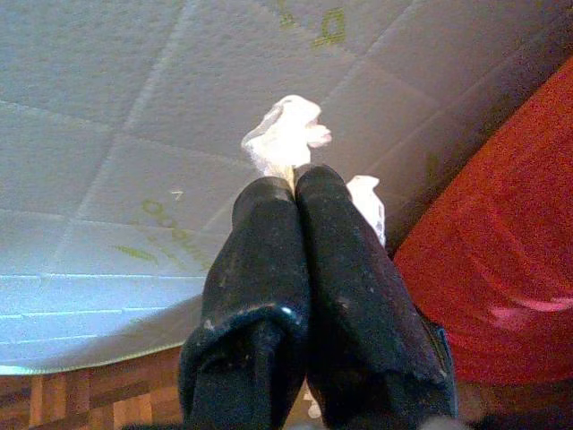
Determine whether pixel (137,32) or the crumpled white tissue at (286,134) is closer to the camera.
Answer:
The crumpled white tissue at (286,134)
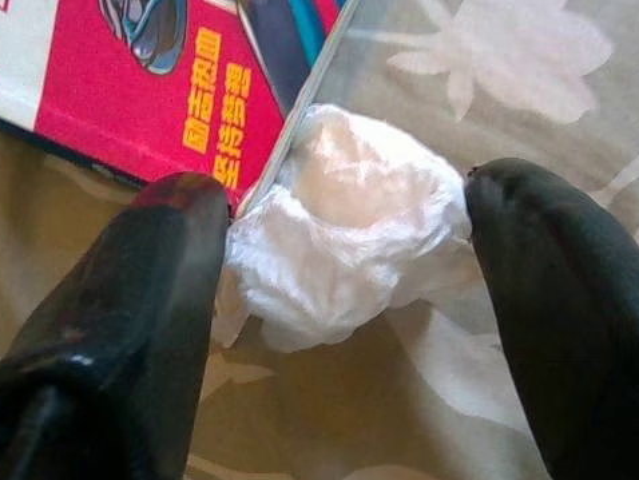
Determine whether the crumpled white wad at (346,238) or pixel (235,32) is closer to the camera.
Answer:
The crumpled white wad at (346,238)
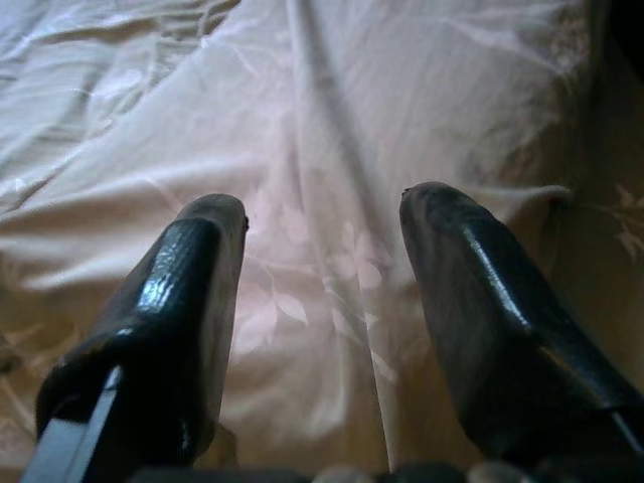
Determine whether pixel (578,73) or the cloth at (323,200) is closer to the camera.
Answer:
The cloth at (323,200)
